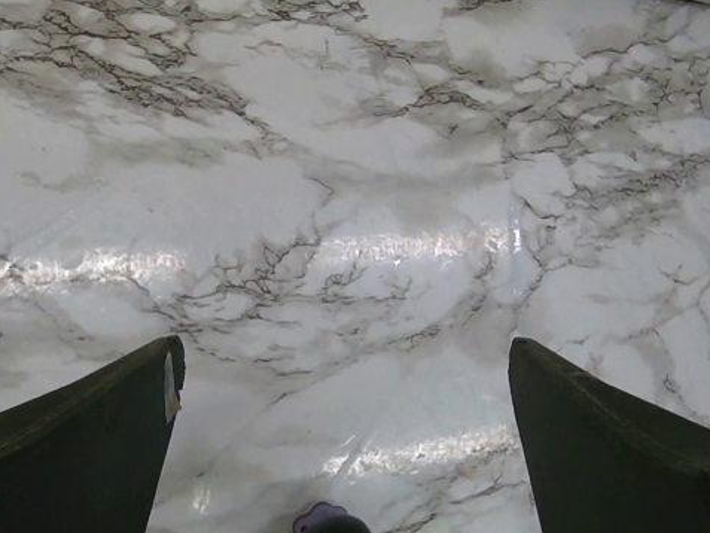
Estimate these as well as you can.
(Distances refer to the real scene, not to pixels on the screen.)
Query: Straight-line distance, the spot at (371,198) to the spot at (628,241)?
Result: 17.6 centimeters
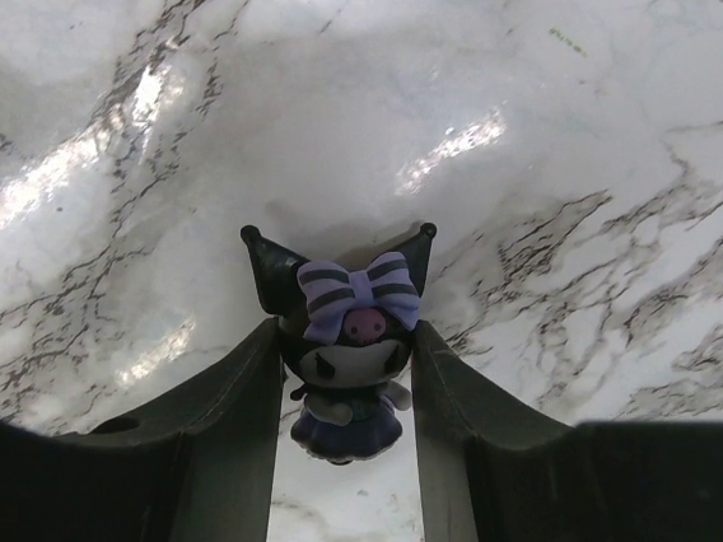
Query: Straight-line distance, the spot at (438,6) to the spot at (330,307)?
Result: 8.1 centimeters
